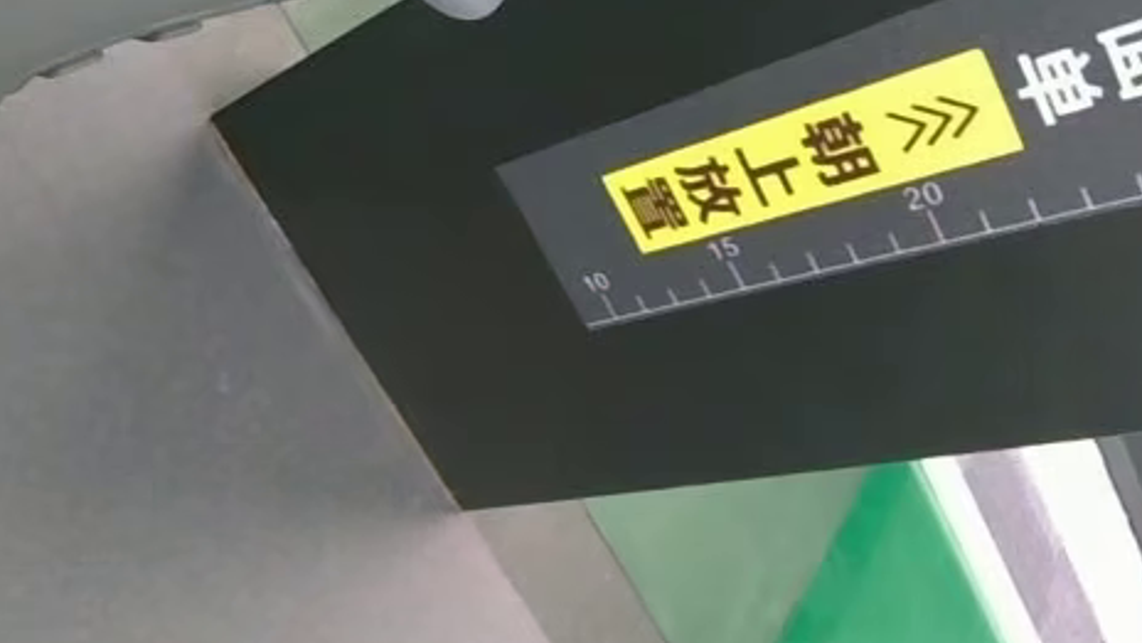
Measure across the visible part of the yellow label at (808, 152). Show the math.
Real size ≈ 1.9 cm
Opposite edges: (795, 110), (826, 204)
Size in the image = √((826 − 795)² + (204 − 110)²) = 99 px
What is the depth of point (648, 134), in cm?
21.0
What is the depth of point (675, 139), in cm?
20.7
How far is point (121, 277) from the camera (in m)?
0.25
